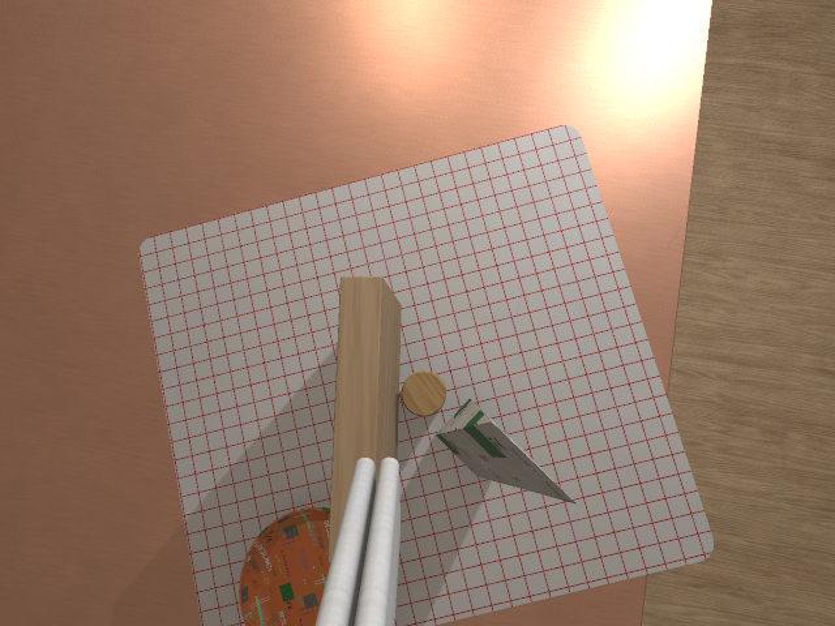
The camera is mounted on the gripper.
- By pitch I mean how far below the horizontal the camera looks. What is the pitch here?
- about 82 degrees
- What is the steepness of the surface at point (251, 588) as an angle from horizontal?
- about 43 degrees
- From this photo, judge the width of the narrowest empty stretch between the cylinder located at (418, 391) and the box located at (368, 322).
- about 5 mm
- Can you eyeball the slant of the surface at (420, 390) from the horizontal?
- about 0 degrees
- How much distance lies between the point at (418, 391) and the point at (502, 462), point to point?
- about 136 mm
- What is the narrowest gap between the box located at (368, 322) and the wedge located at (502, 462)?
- about 34 mm
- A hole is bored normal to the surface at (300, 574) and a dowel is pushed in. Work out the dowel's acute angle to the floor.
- about 90 degrees
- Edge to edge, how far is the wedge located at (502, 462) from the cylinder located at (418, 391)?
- about 13 mm
